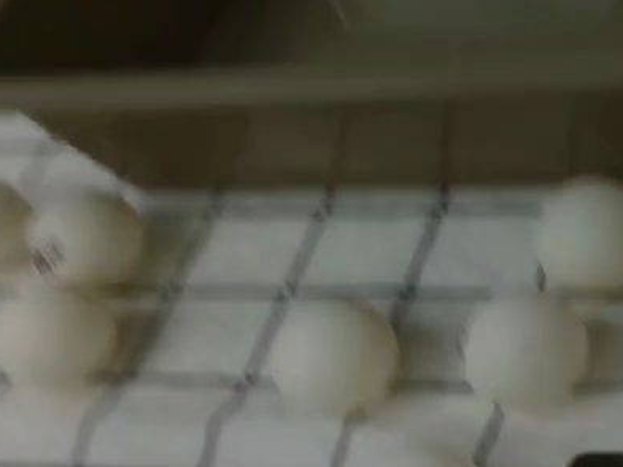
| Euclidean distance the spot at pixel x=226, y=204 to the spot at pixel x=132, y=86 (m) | 0.09 |
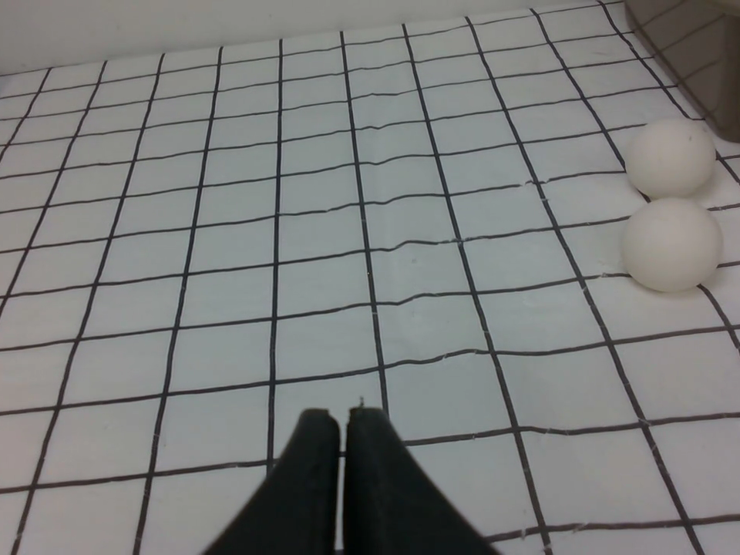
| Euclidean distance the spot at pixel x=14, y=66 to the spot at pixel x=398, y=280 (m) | 0.38 |
